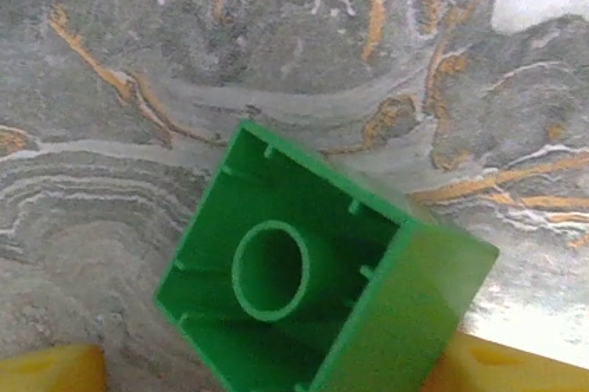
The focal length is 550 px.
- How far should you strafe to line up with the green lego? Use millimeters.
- Right: 8mm.
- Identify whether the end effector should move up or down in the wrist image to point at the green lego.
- Up.
